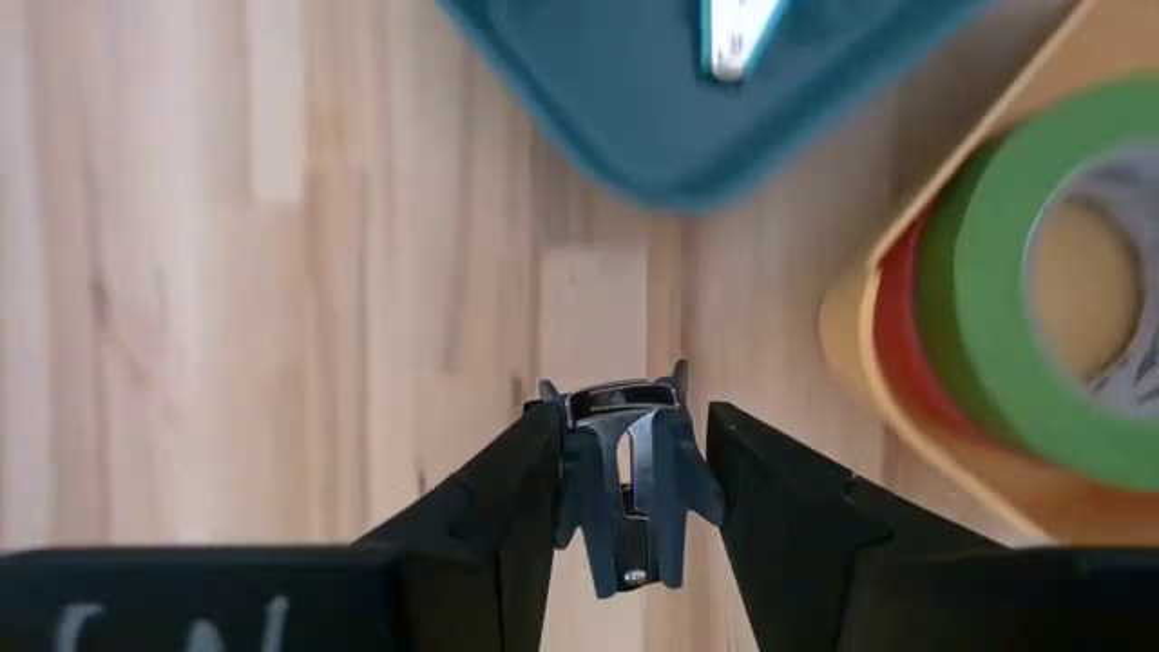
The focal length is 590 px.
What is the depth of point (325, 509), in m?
0.244
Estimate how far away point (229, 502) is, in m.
0.246
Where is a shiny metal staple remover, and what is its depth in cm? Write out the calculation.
Location: (629, 509)
Edge pixels: (619, 383), (648, 583)
Size in the image = √((648 − 619)² + (583 − 383)²) = 202 px
True size ≈ 4.0 cm
Depth = focal length × true size / size in the image = 590 × 4.0 / 202 = 11.7 cm
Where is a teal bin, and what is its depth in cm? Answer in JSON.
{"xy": [681, 136], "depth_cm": 22.3}
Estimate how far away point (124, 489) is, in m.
0.248
